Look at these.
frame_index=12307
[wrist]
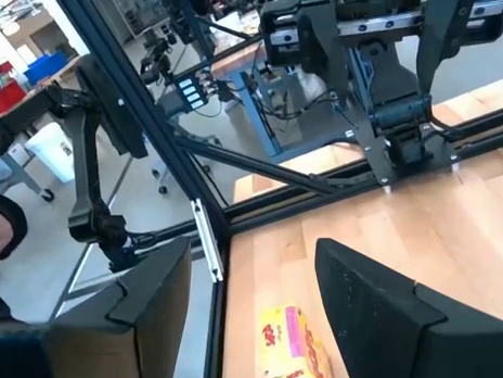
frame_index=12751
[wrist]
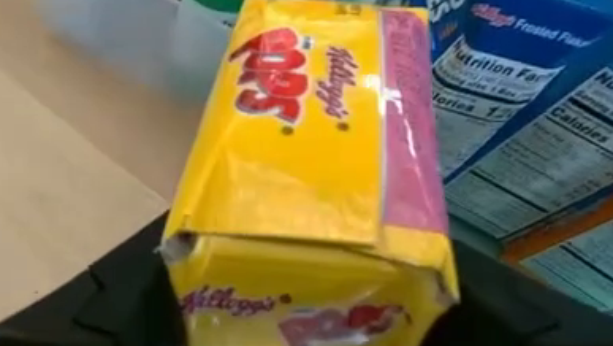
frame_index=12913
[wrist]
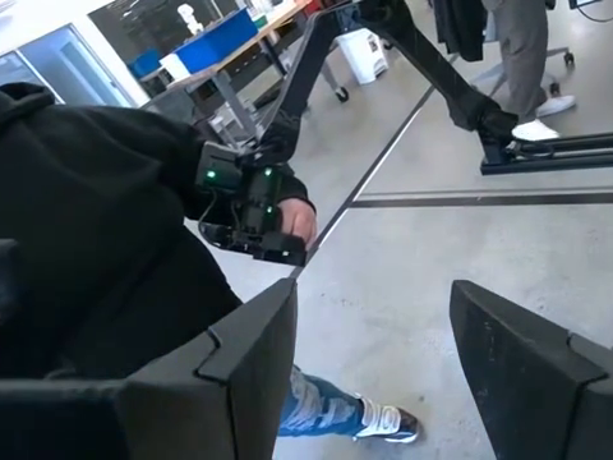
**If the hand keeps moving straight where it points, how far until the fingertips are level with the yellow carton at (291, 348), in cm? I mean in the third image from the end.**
16.2cm

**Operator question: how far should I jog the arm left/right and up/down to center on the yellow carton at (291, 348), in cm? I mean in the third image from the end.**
5.2cm to the right / 19.6cm down

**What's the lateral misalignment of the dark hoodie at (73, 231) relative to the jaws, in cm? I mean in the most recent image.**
28.7cm to the left

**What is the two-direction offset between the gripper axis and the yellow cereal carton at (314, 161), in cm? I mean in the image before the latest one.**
0.0cm to the right / 2.6cm up

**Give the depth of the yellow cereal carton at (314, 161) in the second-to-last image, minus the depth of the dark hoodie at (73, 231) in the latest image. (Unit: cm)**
-35.3cm

